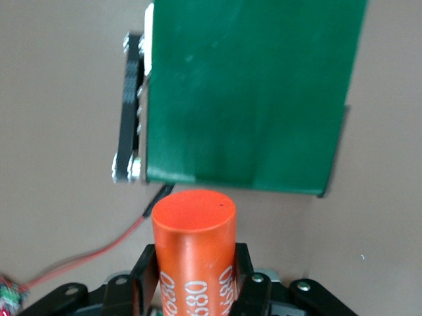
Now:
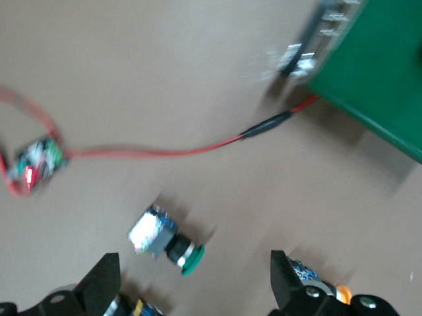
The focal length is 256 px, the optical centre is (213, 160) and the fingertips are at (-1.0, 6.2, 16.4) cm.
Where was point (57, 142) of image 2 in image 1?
[8, 287]
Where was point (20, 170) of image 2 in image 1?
out of view
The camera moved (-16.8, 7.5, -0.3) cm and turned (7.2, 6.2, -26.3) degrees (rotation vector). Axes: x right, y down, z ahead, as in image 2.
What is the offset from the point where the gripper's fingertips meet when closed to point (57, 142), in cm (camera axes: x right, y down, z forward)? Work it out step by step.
Match in image 1: (8, 287)
Lens distortion: small
Corrected for the turn = (8, 287) rotated by (-7.2, -6.2, 26.3) degrees = (-105, 214)
Disparity in x = -105 − 57 = -162 px
Pixels from centre = -105 − 213 = -318 px
Depth = (focal length × move right − pixels from centre × move ahead) / disparity = (256 × (-16.8) − (-318) × (-0.3)) / (-162) = (-4300.8 − 95.4) / (-162) = -4396.2 / (-162) = 27.1 cm
Right of the camera ≈ -16.6 cm
Down from the camera ≈ -2.0 cm
Offset = (right, down, depth) − fingertips = (-16.6, -2.0, 27.1) − (-1.0, 6.2, 16.4) = (-15.6, -8.2, 10.7) cm
Would closing now pinch that exact spot? no
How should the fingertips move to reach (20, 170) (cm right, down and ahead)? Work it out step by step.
Match in image 1: out of view, so can't triangulate
Depth ≈ 26.9 cm
Right of the camera = (x − centre x) × depth / focal length = (20 − 213) × 26.9 / 256 = -20.3 cm
Down from the camera = (y − centre y) × depth / focal length = (170 − 160) × 26.9 / 256 = 1.1 cm
Offset = (right, down, depth) − fingertips = (-20.3, 1.1, 26.9) − (-1.0, 6.2, 16.4) = (-19.3, -5.1, 10.5) cm
Would closing now pinch that exact spot? no
